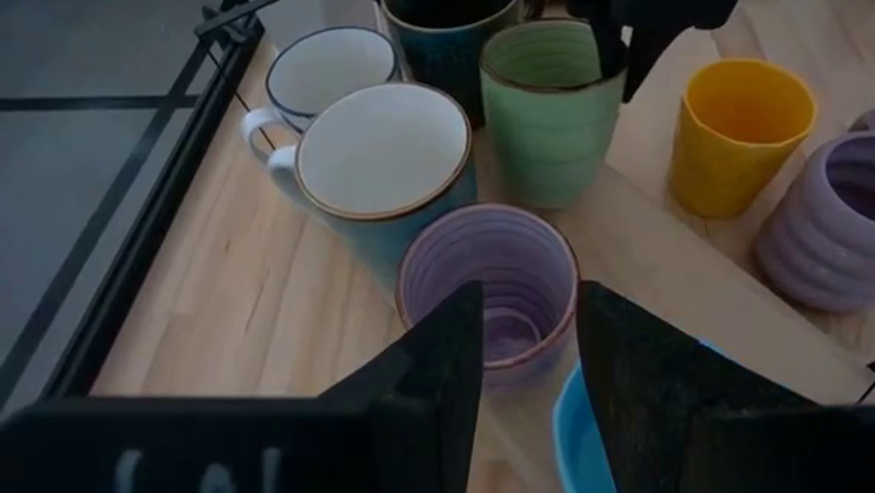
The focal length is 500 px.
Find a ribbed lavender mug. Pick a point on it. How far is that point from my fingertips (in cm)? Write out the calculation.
Where the fingertips would meet: at (539, 309), depth ≈ 11.0 cm
Ribbed lavender mug: at (493, 282), depth ≈ 29.2 cm
Ahead = object depth − fingertip depth = 29.2 − 11.0 = 18.2 cm
Right of the fingertips ≈ -1.0 cm
Down from the fingertips ≈ 1.6 cm
Straight-line distance = √(ahead² + right² + down²) = √(18.2² + (-1.0)² + 1.6²) = 18.3 cm
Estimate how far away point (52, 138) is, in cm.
179.3
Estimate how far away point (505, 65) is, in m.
0.324
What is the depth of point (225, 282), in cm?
40.4
